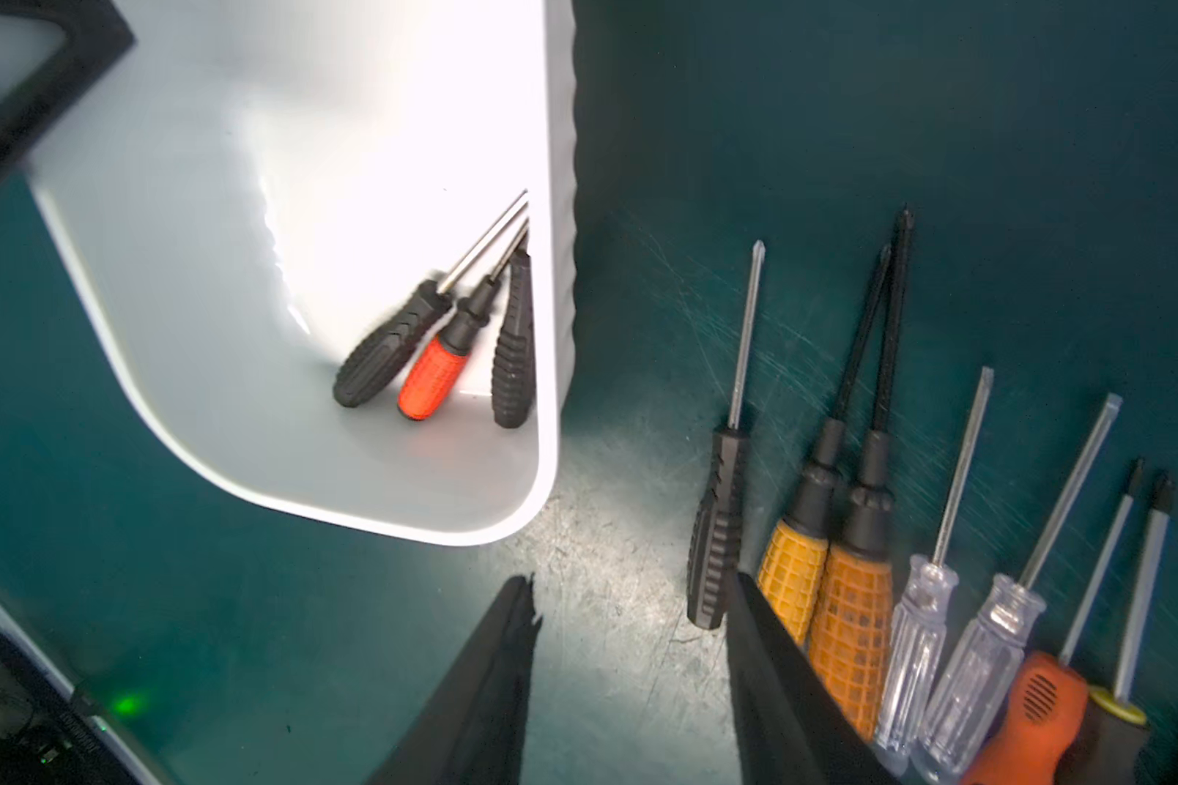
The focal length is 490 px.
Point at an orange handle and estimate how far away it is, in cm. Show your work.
Position in the image: (435, 373)
Edges: (408, 417), (448, 350)
Span in pixels = √((448 - 408)² + (417 - 350)²) = 78 px
Real span ≈ 3.5 cm
Depth = focal length × real span / span in pixels = 490 × 3.5 / 78 = 22.0 cm
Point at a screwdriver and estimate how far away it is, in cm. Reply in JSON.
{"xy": [713, 553], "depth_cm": 19.0}
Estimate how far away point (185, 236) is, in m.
0.19
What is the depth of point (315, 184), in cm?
20.6
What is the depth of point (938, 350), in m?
0.18
